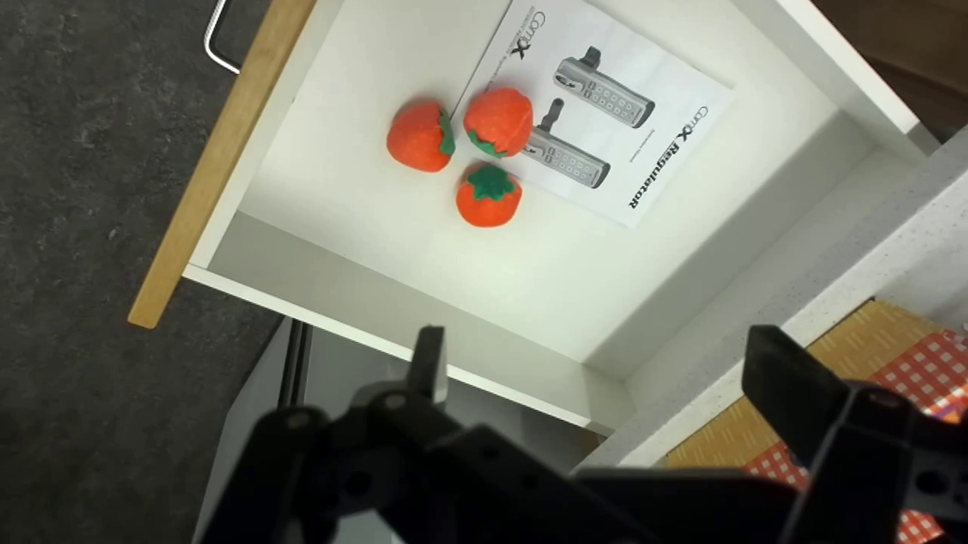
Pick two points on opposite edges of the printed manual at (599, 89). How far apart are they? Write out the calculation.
True size ~ 14.7 cm
Opposite edges: (546, 191), (631, 30)
Size in pixels = sqrt((631 - 546)**2 + (191 - 30)**2) = 182 px
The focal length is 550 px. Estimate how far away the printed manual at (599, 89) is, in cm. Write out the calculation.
Depth = focal length * true size / size in pixels = 550 * 14.7 / 182 = 44.4 cm
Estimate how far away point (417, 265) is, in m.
0.539
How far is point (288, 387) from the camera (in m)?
0.992
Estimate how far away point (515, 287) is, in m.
0.569
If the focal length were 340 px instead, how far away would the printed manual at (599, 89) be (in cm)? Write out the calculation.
Depth = focal length * true size / size in pixels = 340 * 14.7 / 182 = 27.5 cm
